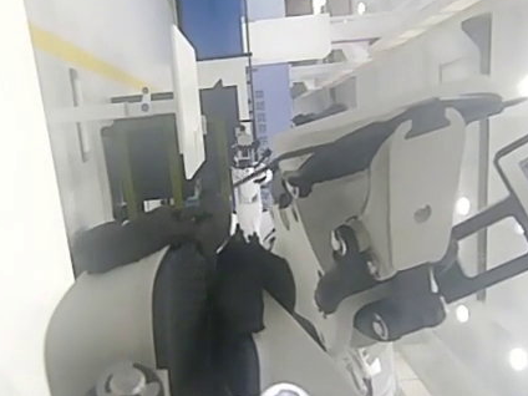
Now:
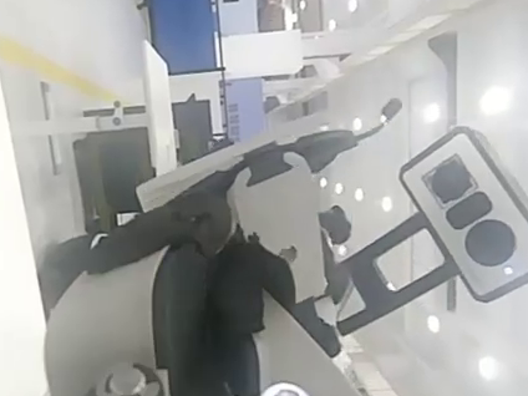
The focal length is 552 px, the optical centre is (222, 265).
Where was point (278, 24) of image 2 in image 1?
[306, 8]
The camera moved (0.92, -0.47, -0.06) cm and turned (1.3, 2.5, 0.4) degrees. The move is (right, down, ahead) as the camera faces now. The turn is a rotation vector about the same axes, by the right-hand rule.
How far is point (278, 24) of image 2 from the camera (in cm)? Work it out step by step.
In image 1: (306, 8)
Lens distortion: small
Corrected for the turn = (306, 8) rotated by (-1.3, -2.5, -0.4) degrees = (279, 24)
Shift in x = 279 − 278 = 1 px, too small to triangulate
Depth by eye ≈ 615.1 cm
